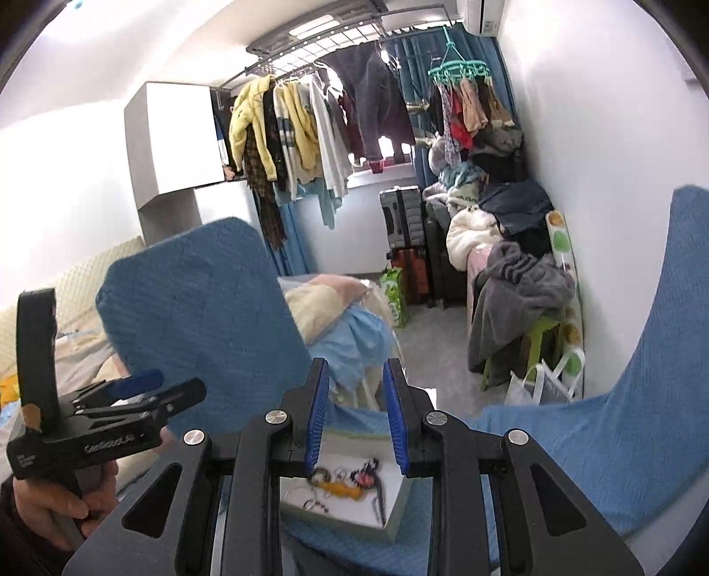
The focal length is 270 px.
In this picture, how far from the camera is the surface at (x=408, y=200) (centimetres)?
165.8 centimetres
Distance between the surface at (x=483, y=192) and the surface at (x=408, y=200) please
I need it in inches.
21.1 inches
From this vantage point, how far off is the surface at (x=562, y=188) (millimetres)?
846 millimetres
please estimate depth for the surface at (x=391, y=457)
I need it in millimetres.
451 millimetres
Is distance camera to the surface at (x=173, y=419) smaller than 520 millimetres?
yes
